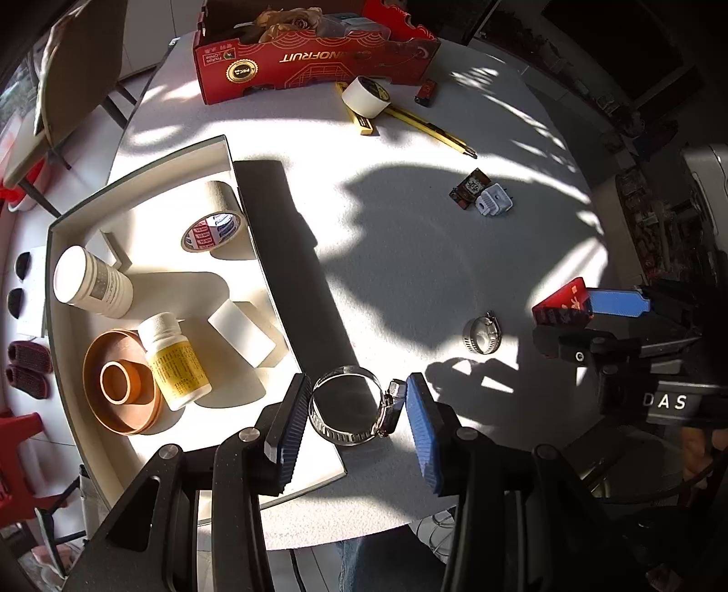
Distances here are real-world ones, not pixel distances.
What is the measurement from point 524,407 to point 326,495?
21.5 centimetres

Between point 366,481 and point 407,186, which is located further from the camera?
point 407,186

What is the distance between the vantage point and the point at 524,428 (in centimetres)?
24.3

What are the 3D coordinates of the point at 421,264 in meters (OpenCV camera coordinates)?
(0.057, -0.041, 0.245)

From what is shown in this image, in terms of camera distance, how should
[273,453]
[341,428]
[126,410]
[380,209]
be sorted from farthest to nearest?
[380,209] > [126,410] > [341,428] > [273,453]

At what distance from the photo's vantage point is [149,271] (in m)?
0.183

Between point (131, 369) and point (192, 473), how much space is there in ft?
0.518

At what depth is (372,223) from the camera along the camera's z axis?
0.790 feet

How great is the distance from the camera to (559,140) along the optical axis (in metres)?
0.379

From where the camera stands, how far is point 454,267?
0.829 ft

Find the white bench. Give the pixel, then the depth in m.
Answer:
(409, 237), 0.247 m

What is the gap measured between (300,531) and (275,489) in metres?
0.178

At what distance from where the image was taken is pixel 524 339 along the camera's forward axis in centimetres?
26.0

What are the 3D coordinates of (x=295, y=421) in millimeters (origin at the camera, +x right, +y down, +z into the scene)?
(-21, 38, 90)

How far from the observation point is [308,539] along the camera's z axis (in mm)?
179

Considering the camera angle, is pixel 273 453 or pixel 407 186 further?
pixel 407 186

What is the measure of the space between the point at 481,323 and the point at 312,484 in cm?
20.2

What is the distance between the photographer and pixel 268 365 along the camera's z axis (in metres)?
0.198
